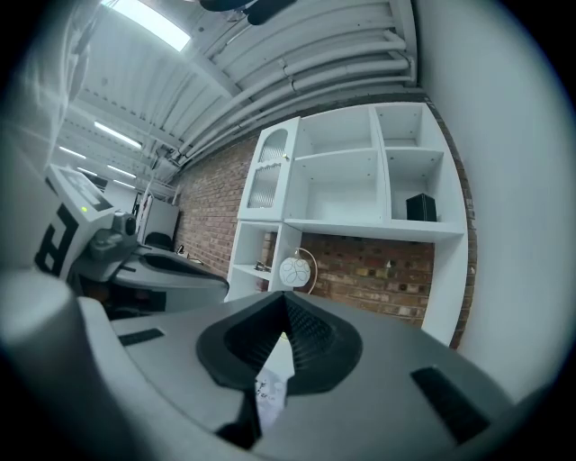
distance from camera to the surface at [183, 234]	185.7 centimetres
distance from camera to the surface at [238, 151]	154.4 centimetres
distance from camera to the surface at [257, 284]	85.2 centimetres
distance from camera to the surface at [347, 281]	65.7 centimetres
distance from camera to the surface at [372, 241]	63.9 centimetres
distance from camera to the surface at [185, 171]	267.5 centimetres
